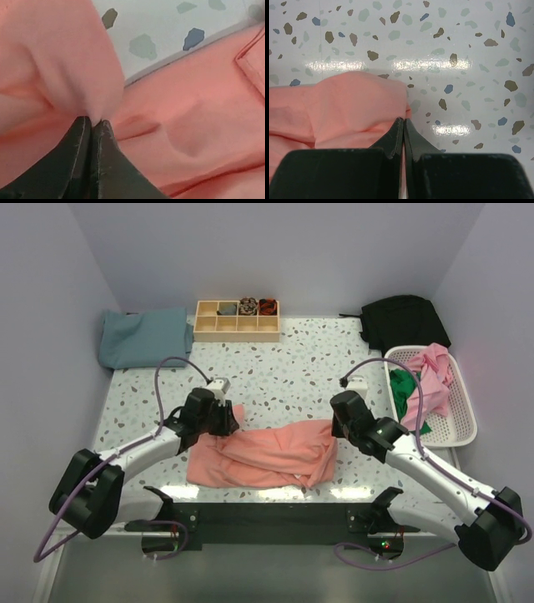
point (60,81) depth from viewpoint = 6.7 inches
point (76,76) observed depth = 6.6 inches
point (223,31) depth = 9.3 inches
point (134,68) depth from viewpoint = 8.4 inches
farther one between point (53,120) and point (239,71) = point (239,71)
